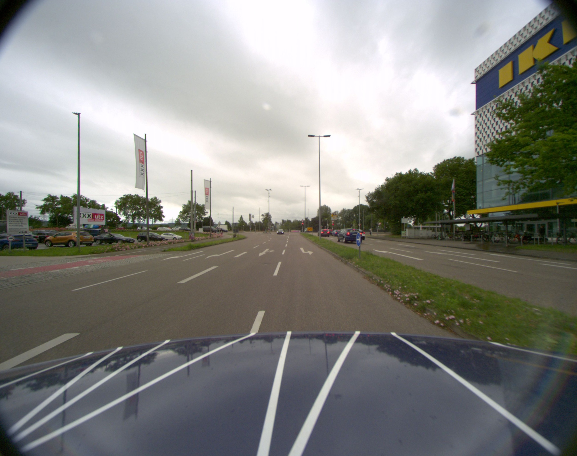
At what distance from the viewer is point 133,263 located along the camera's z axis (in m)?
12.1

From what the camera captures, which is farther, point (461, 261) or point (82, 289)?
point (461, 261)

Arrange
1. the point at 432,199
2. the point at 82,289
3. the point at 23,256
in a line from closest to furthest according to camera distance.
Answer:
the point at 82,289, the point at 23,256, the point at 432,199

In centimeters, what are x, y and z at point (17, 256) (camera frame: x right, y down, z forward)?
(-1841, 179, 1369)

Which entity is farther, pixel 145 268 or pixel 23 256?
pixel 23 256

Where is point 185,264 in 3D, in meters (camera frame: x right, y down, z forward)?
(-5.56, 1.85, 10.83)

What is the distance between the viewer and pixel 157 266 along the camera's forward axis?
35.2 ft

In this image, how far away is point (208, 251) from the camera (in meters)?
17.6

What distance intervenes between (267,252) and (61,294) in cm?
1038

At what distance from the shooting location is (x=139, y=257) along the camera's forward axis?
14.4m

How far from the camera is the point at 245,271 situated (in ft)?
27.4

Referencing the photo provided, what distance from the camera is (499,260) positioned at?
10874 millimetres

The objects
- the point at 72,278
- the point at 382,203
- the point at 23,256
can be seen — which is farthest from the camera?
the point at 382,203

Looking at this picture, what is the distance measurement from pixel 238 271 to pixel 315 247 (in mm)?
10671

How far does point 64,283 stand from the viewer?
747cm

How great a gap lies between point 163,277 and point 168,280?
26.7 inches

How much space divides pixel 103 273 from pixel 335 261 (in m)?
10.9

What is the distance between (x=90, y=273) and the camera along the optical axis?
371 inches

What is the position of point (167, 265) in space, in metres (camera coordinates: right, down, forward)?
(-6.57, 1.90, 10.91)

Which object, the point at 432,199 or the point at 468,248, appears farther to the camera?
the point at 432,199

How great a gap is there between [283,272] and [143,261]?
10.2 m

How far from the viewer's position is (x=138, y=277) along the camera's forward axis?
8017 millimetres

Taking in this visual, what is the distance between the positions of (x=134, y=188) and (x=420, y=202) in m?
36.4
